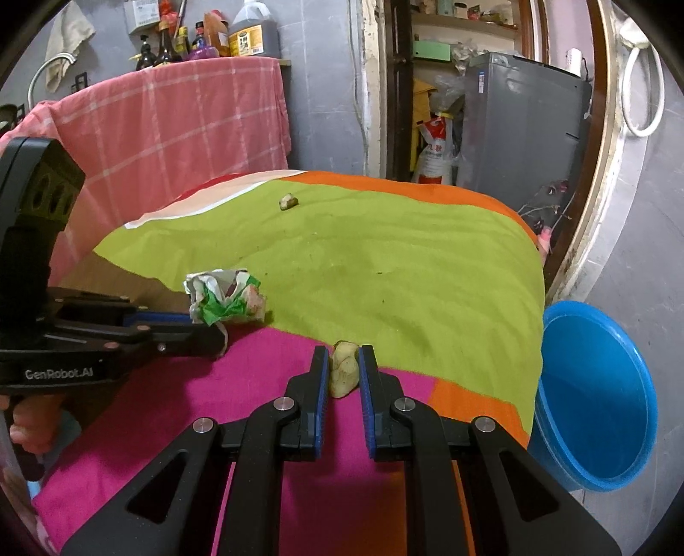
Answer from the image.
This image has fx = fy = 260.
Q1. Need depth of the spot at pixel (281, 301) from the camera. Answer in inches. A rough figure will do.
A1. 7 in

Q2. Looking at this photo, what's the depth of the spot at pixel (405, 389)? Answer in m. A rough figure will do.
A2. 0.11 m

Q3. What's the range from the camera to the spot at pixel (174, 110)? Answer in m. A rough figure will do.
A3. 0.30 m

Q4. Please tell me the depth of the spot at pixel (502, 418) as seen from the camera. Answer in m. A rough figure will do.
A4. 0.09 m

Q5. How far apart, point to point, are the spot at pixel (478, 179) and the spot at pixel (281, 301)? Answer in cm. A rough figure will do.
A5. 106 cm

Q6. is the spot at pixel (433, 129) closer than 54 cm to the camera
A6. no

